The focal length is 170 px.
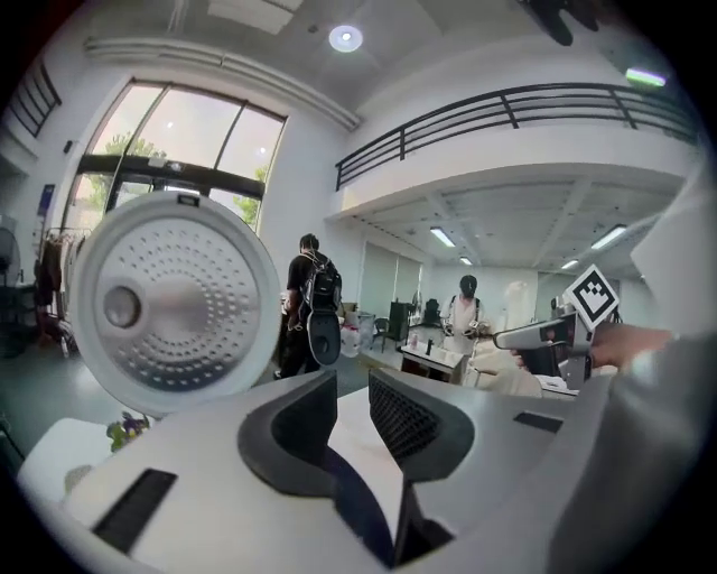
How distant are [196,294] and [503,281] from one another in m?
6.793

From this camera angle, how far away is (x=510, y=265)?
4.437 metres

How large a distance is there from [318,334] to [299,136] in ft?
11.995

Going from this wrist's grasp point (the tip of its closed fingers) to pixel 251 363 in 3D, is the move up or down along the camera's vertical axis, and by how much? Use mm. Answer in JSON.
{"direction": "down", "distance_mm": 52}

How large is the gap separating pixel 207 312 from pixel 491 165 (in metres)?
2.113

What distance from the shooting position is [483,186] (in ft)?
5.642

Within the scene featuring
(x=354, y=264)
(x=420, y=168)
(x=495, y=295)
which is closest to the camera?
(x=420, y=168)

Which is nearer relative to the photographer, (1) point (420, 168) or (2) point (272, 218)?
(1) point (420, 168)

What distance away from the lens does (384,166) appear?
2.300 m

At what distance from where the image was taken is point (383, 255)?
4499mm

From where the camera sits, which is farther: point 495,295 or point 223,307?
point 495,295

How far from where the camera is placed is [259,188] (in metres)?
2.488

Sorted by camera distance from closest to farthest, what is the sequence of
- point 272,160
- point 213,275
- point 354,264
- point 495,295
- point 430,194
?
point 213,275
point 430,194
point 272,160
point 354,264
point 495,295

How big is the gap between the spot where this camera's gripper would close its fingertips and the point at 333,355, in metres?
1.435

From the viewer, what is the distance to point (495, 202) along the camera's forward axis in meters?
1.947

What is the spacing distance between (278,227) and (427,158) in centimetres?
239.7

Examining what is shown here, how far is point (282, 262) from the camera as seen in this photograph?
8.921 feet

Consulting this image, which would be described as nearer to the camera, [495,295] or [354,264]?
[354,264]

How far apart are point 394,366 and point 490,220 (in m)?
3.232

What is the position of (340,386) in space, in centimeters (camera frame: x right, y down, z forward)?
(-14.8, 114.1, 177.8)

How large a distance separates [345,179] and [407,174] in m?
1.633

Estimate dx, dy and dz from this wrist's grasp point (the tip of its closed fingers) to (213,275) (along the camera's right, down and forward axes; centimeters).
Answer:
(-18.2, -6.8, 6.6)

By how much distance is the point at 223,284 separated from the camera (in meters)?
0.186

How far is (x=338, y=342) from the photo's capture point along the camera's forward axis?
4.937 ft

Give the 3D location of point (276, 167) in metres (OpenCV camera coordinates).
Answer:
(-1.336, -2.088, 2.439)

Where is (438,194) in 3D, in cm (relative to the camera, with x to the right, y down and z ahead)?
(123.3, -133.5, 210.3)

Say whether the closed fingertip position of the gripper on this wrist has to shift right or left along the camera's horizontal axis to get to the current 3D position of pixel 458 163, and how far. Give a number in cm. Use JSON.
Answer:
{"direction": "right", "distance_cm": 108.1}
